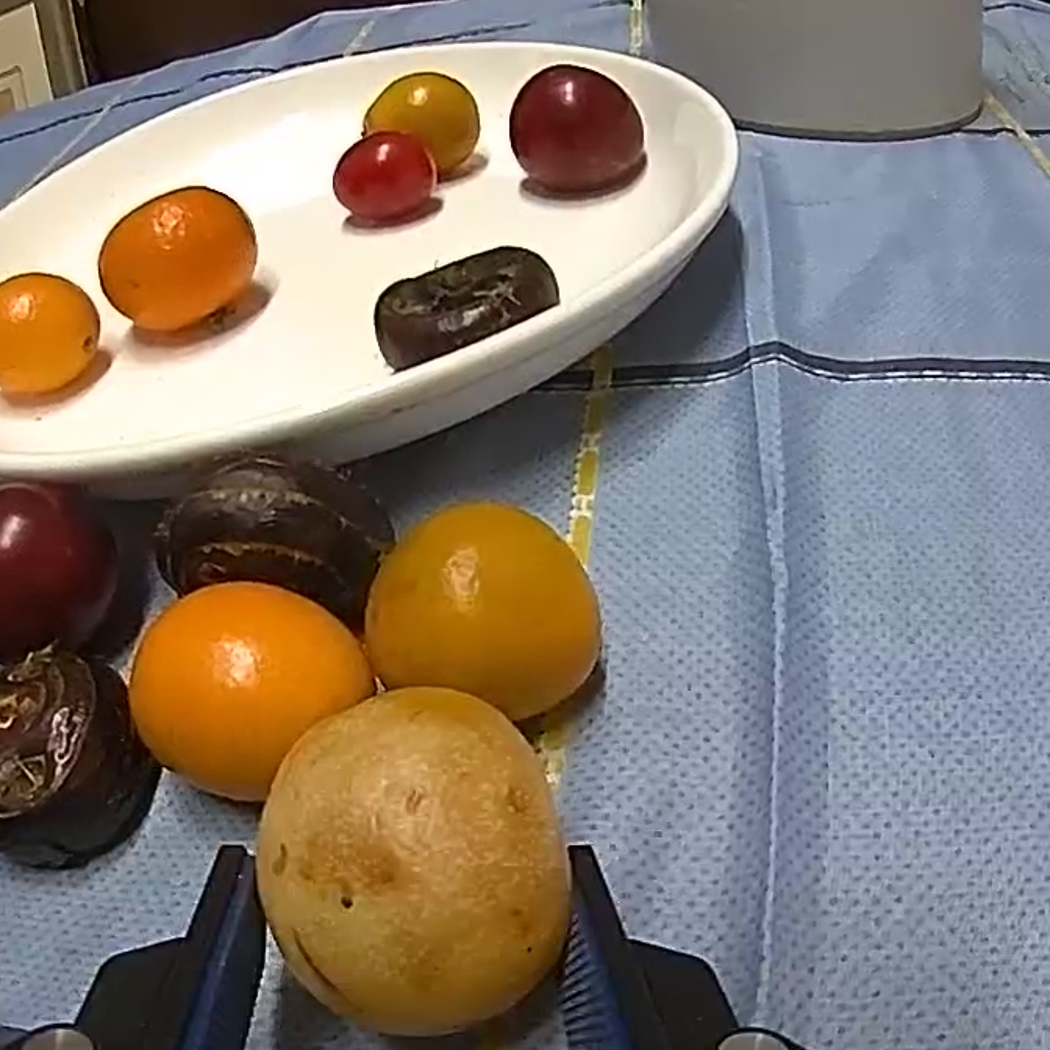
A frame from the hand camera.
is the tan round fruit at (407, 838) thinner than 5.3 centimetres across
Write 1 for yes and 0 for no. 1
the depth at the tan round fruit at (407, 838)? 10.2 centimetres
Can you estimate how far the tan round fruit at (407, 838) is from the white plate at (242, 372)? 17.3 centimetres
